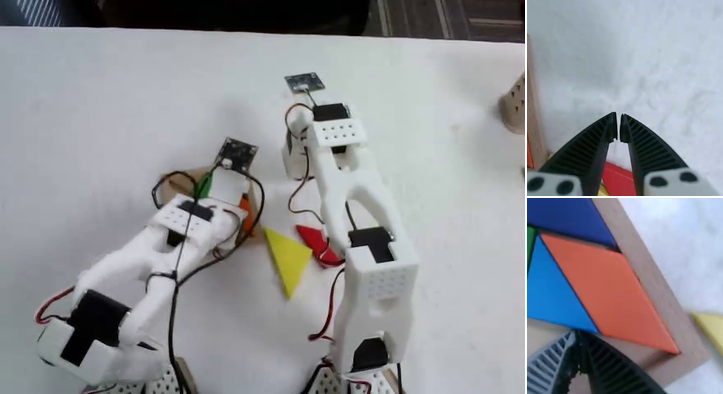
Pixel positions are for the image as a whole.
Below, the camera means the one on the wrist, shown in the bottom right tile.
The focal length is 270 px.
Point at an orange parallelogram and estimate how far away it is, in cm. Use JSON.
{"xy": [606, 287], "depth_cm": 11.5}
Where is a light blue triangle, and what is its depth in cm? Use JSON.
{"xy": [550, 293], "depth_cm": 11.5}
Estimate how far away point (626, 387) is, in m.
0.093
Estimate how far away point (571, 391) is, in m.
0.127
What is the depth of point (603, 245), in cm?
11.5
